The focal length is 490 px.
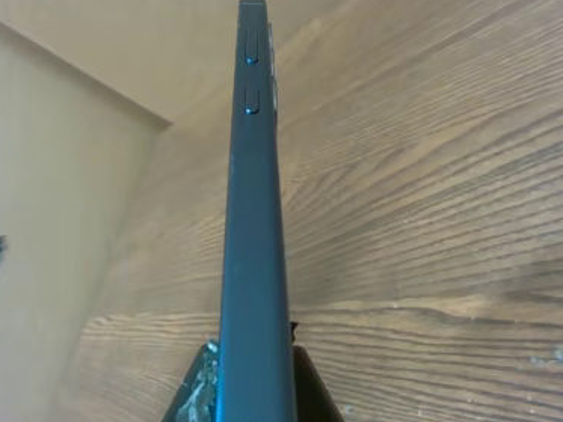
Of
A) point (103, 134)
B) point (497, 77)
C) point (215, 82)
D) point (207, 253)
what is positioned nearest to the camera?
point (497, 77)

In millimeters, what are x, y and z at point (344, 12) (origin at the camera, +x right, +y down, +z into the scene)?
(71, -223, 542)

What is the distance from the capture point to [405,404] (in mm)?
277

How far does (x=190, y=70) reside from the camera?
0.764m

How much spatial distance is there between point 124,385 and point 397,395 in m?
0.416

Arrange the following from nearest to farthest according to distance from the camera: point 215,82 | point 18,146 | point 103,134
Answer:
point 215,82, point 18,146, point 103,134

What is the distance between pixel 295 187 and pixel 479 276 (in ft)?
0.743

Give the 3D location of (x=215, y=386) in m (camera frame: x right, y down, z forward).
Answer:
(-0.010, 0.027, 0.076)

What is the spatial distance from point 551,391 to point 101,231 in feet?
2.636

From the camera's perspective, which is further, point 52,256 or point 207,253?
point 52,256

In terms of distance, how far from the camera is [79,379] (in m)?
0.737

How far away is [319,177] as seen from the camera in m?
0.444

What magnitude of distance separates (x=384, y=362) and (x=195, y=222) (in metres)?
0.379

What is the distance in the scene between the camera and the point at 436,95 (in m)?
0.362

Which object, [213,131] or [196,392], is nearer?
[196,392]

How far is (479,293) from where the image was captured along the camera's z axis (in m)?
0.269

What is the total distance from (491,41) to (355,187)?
0.471 feet

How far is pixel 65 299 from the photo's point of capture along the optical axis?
824 mm

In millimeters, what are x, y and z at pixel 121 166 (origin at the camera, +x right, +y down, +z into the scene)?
(-310, -87, 938)

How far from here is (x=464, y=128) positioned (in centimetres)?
32.8

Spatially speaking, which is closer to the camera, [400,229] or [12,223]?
[400,229]

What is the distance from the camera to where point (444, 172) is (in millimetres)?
325

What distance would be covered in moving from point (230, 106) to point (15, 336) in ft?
1.626
